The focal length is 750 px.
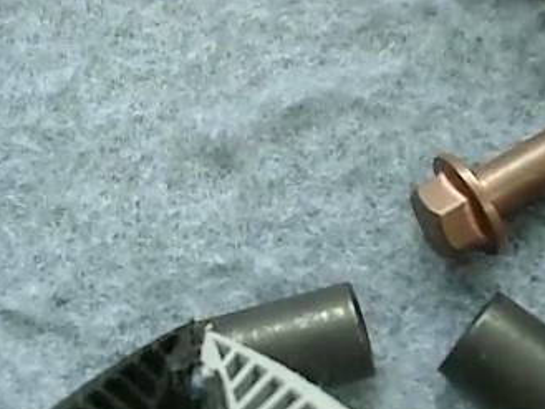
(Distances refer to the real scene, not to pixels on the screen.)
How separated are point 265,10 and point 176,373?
0.09 meters

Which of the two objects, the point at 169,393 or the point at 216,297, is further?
the point at 216,297

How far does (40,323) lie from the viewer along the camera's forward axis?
0.16 m

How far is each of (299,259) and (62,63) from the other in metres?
0.07

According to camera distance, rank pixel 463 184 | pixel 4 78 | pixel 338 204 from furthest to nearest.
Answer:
1. pixel 4 78
2. pixel 338 204
3. pixel 463 184

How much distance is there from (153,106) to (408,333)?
2.87 inches

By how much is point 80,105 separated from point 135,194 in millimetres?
26

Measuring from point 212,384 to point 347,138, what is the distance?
6.3cm

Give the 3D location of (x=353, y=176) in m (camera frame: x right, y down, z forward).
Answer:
(0.016, -0.006, 0.153)

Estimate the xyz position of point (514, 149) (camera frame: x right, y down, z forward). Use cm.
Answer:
(4.3, -1.0, 13.8)

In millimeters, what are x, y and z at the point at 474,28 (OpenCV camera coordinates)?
(41, -35, 155)

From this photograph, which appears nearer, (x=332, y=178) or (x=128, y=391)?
(x=128, y=391)

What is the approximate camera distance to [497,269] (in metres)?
0.14

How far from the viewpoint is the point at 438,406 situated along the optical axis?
0.14 m

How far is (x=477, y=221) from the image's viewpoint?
0.13 metres

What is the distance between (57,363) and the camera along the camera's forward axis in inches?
6.11

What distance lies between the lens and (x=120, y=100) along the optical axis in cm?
16.7

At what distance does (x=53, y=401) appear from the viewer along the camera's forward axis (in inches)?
6.04

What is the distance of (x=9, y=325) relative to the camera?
0.522ft

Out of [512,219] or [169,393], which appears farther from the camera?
[512,219]

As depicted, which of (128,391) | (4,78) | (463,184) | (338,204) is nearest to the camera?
(128,391)

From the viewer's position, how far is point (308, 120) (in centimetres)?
15.7
